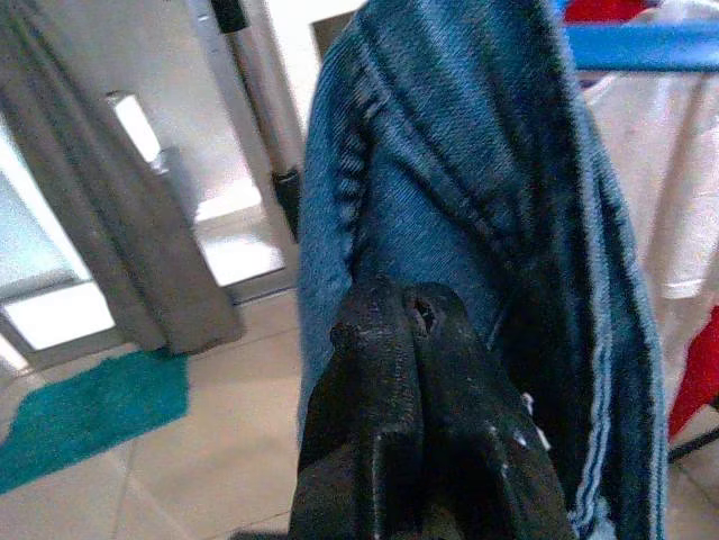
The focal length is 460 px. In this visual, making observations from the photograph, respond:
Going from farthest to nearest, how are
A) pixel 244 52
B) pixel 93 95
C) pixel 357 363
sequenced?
1. pixel 93 95
2. pixel 244 52
3. pixel 357 363

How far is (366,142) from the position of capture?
11.1 cm

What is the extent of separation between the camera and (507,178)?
0.098m

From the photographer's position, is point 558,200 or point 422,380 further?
point 558,200

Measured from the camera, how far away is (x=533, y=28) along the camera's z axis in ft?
0.269

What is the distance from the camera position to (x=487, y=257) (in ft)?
0.364

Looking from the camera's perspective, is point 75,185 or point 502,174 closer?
point 502,174

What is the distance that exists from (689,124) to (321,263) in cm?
46.3

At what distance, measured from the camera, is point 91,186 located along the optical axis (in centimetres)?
99.2

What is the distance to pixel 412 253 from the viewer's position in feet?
0.377

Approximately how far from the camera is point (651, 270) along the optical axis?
530 mm

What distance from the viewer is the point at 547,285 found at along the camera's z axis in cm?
9.4

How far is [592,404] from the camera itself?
87 mm

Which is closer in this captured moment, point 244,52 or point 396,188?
point 396,188

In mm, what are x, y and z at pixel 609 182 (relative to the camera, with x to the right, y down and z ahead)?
(45, -16, 83)

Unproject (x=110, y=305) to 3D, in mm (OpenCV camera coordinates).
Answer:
(-640, 87, 1148)

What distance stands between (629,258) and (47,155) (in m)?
1.137

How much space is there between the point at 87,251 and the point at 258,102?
87.9 cm

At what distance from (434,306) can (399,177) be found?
40 mm

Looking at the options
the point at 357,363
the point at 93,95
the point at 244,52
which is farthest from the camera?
the point at 93,95

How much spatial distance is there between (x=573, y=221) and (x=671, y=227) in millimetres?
495

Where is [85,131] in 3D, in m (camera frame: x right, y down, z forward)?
(-0.571, -0.289, 0.929)

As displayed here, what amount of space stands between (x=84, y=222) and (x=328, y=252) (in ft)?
3.600
